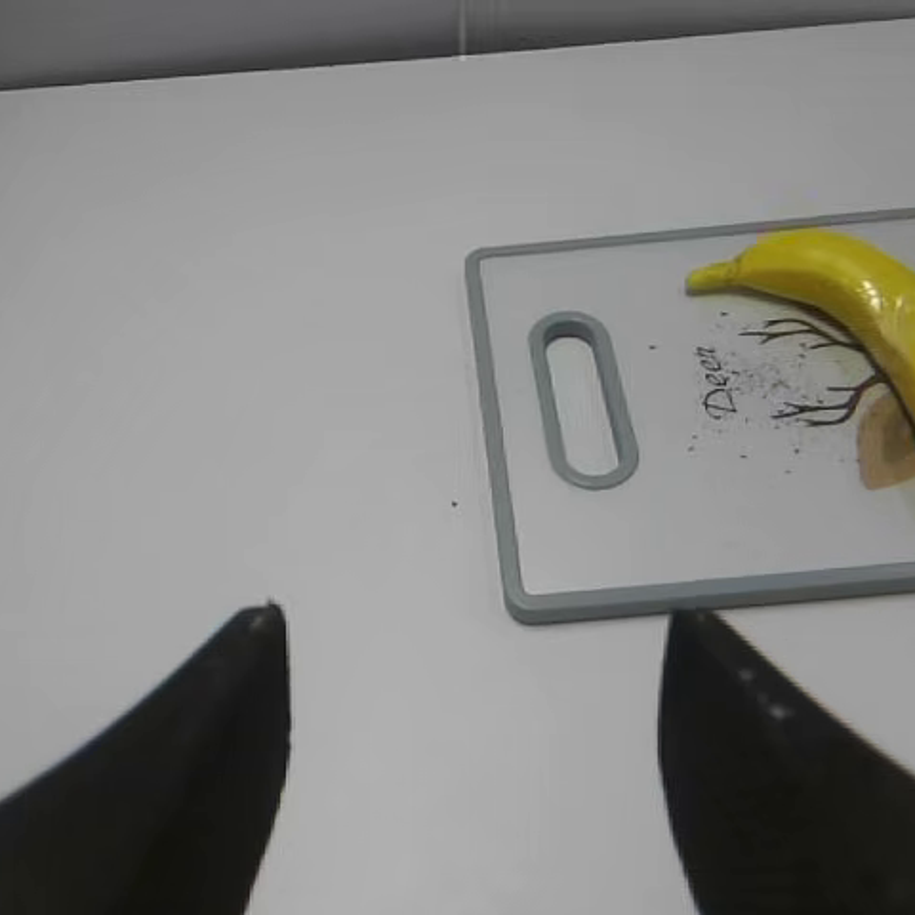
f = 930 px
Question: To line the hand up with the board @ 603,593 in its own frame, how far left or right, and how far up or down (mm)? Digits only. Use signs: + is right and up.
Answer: (55, -122)

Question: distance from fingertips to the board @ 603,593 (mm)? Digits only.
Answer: 267

